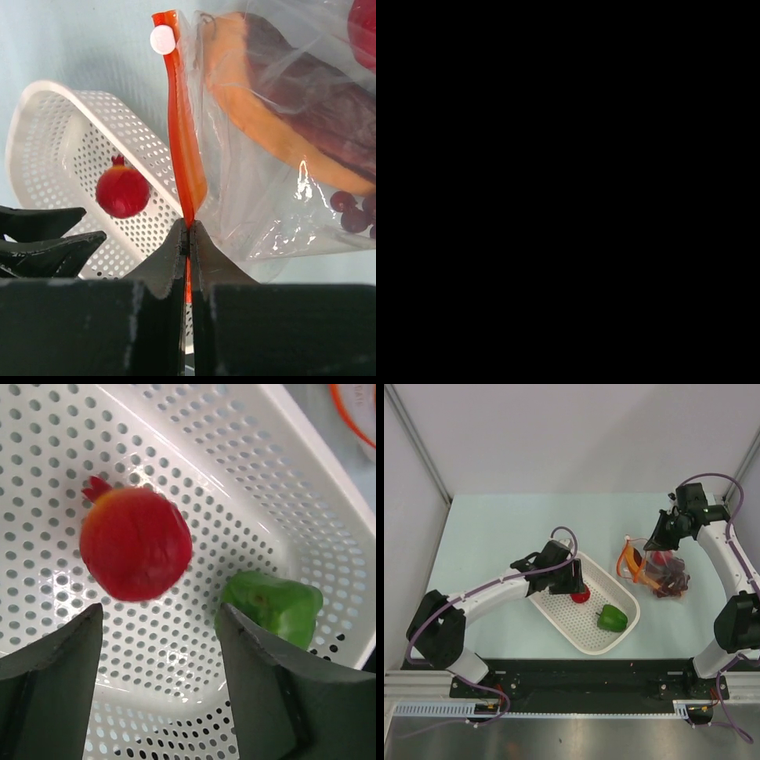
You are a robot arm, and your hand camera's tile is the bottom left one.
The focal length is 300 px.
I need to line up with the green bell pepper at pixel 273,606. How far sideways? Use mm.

78mm right

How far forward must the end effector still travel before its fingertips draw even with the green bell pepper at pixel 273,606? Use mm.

~35mm

